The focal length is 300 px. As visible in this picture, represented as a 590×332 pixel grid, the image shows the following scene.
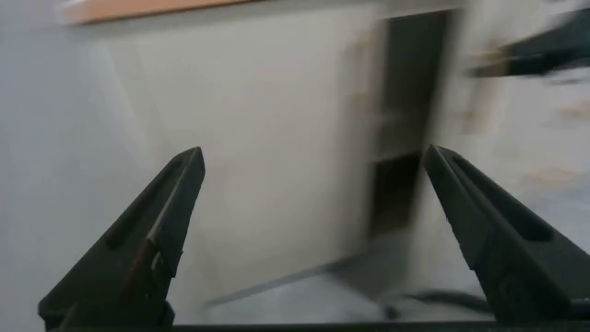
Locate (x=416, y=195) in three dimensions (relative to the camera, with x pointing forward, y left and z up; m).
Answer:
(0.775, -0.313, -0.070)

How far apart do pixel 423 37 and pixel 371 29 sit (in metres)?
0.110

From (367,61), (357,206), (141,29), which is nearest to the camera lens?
(141,29)

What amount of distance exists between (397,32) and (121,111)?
45.1 cm

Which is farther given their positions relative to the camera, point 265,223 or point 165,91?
point 265,223

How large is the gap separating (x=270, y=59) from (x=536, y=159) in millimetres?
860

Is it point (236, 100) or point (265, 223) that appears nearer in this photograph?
point (236, 100)

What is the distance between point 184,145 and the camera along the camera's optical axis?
1.587 ft

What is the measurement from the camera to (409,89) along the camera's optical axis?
579mm

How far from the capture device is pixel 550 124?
31.26 inches

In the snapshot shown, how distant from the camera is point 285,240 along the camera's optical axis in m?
0.701

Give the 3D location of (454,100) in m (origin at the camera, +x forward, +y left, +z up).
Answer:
(0.629, -0.334, 0.146)

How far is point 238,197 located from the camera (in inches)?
23.01

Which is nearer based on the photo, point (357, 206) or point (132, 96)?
point (132, 96)

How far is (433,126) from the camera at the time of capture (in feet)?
2.143

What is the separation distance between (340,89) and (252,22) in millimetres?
193

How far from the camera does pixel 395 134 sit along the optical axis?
63.0 centimetres

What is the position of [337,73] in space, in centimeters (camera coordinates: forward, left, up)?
(51.0, -7.2, 16.3)

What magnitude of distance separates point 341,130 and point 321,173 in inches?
4.00

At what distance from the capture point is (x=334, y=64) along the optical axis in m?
0.498

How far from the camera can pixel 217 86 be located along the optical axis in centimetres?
44.8

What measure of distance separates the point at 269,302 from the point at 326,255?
0.210 metres

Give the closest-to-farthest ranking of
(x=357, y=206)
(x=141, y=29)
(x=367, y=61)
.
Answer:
(x=141, y=29)
(x=367, y=61)
(x=357, y=206)
